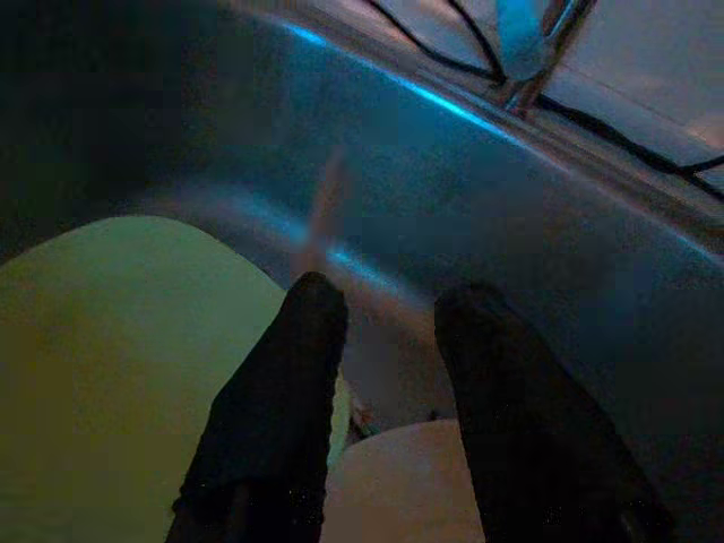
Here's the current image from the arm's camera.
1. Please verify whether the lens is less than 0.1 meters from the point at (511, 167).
nope
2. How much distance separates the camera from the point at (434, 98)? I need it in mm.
324 millimeters
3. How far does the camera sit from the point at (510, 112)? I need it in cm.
33.0 centimeters
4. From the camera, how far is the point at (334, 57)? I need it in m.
0.333 meters
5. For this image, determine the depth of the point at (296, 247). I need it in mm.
397 millimeters
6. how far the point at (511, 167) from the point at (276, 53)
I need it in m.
0.192 meters
